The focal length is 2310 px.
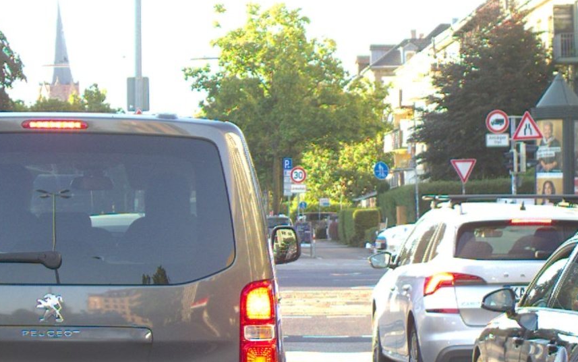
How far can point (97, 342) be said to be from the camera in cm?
886

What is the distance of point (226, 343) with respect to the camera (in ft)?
29.3

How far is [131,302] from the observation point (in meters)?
8.85

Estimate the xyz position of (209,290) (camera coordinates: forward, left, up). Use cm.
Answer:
(889, 31, -42)

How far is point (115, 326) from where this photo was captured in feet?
29.0

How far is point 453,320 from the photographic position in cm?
1692

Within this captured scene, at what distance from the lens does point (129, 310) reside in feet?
29.1

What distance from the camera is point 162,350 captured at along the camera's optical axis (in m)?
8.88

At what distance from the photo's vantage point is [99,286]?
890 cm

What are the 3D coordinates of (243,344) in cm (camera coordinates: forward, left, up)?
(896, 18, -63)

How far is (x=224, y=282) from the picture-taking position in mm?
8937
